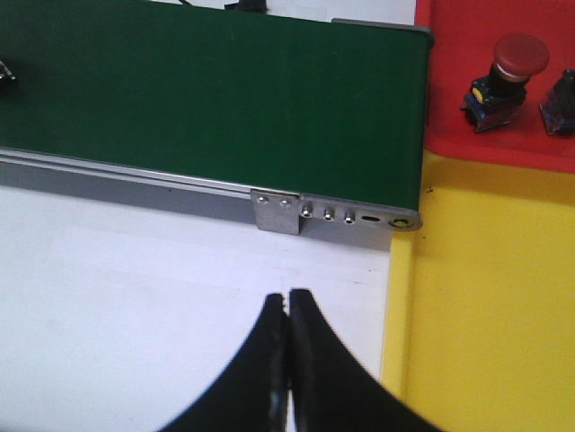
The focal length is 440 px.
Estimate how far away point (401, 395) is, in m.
0.281
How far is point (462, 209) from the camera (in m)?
0.350
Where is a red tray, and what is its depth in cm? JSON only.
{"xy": [468, 27], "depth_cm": 42.6}
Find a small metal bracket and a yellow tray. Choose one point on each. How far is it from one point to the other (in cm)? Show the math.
Small metal bracket: pixel (276, 209), depth ≈ 30.7 cm
Yellow tray: pixel (480, 351), depth ≈ 30.7 cm
Gap across the image ≈ 17.1 cm
Depth gap = 30.7 − 30.7 = 0.0 cm
Straight-line distance = √(gap across the image² + depth gap²) = √(17.1² + 0.0²) = 17.1 cm
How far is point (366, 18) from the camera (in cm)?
43.9
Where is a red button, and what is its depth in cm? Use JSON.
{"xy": [522, 54], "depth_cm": 31.3}
